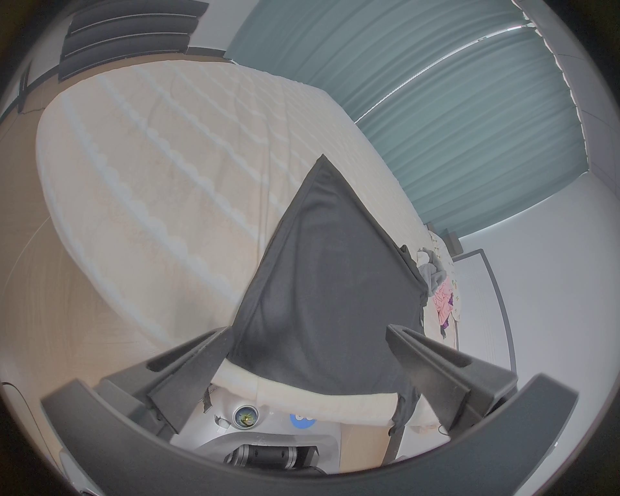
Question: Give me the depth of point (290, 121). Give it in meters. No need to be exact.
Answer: 0.38 meters.

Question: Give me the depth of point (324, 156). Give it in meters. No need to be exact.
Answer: 0.38 meters.

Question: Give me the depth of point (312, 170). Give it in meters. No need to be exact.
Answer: 0.34 meters.

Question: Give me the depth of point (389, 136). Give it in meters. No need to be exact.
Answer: 1.23 meters.

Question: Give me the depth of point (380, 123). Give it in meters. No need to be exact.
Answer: 1.19 meters.

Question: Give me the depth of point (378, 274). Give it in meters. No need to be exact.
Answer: 0.37 meters.

